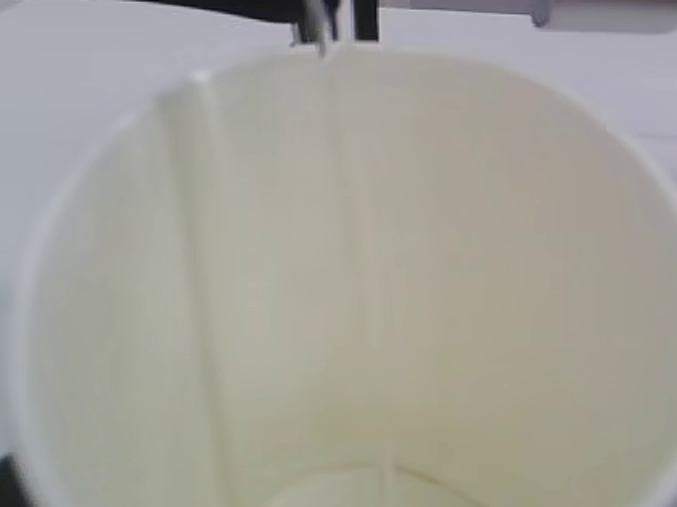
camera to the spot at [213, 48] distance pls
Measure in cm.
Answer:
50.7 cm.
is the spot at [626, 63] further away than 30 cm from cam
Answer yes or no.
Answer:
Yes.
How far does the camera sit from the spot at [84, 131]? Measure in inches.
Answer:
16.3 in.
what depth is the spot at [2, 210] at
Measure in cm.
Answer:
35.3 cm.
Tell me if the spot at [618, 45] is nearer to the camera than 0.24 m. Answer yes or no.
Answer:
No.
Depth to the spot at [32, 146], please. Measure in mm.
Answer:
403 mm.
